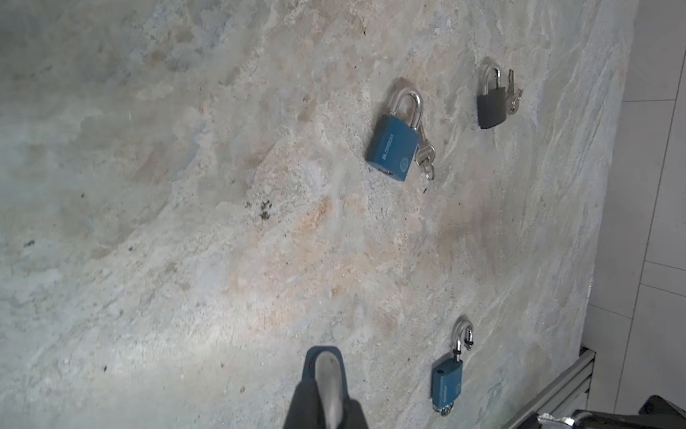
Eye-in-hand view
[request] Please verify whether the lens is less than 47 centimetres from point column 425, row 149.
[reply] Yes.
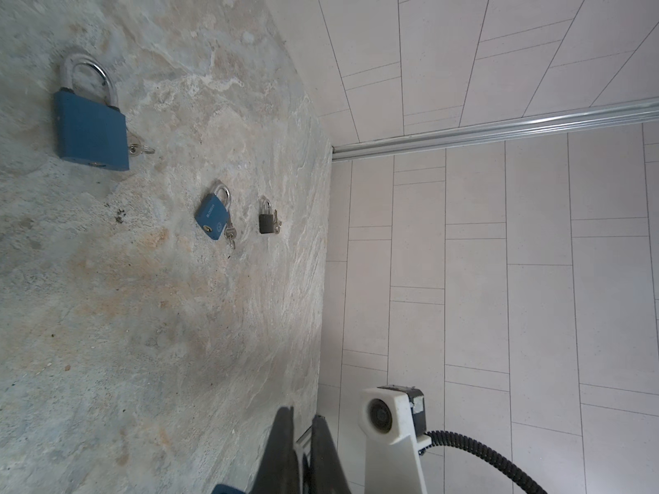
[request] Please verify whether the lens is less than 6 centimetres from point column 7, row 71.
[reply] No.
